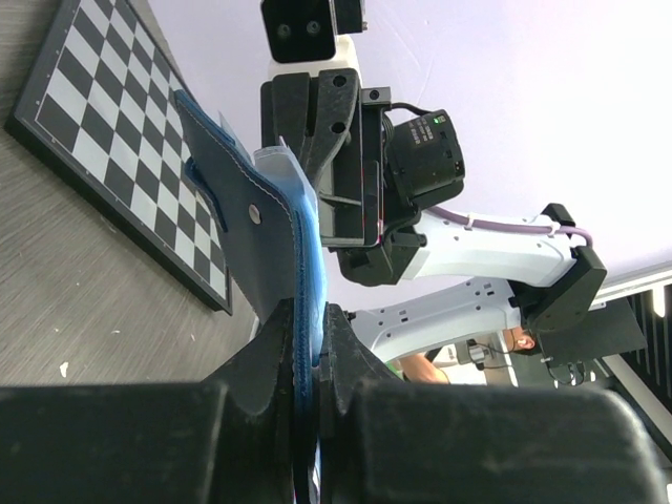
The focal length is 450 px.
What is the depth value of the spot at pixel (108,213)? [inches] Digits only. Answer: 15.2
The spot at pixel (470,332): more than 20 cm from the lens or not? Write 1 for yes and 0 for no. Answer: 1
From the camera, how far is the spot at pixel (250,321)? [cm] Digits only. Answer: 64.7
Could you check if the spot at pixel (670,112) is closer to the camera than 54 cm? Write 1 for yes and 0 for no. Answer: 0
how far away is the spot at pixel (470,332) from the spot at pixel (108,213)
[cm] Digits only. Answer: 41.1
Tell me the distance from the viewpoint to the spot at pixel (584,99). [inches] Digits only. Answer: 29.9
